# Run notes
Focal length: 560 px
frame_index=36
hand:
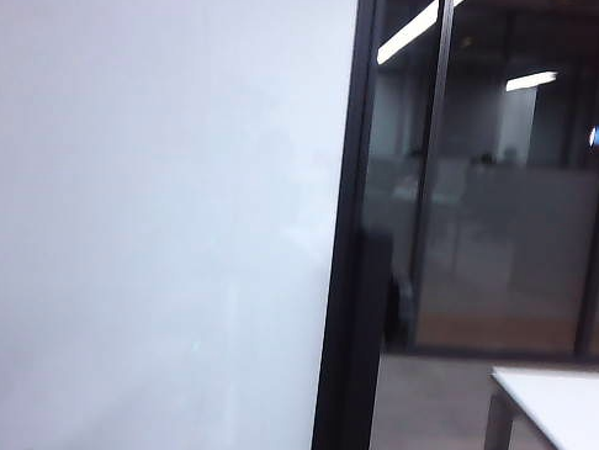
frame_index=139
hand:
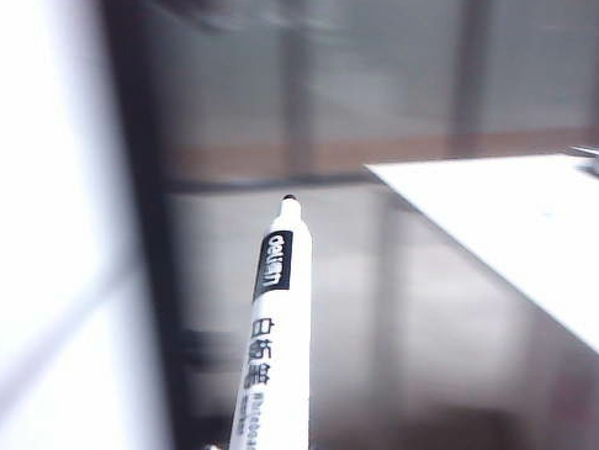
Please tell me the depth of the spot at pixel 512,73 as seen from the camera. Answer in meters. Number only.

3.21

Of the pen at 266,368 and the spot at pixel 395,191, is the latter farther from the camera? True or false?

True

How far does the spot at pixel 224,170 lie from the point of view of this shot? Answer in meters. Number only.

3.01

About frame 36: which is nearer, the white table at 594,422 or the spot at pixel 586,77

white table at 594,422

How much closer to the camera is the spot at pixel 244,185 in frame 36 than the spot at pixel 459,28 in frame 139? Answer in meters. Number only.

2.69

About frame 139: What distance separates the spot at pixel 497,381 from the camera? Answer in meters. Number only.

1.60

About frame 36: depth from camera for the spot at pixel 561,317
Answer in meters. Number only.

3.17

